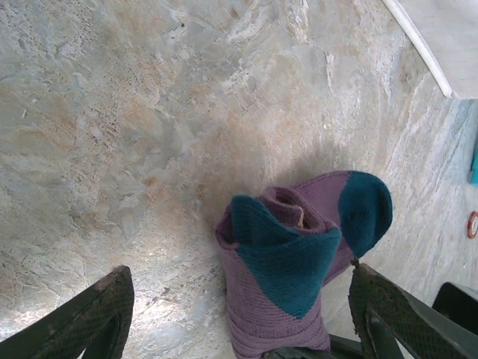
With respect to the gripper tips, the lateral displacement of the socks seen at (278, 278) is 0.6 inches right.
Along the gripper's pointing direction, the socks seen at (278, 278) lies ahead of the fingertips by 0.8 inches.
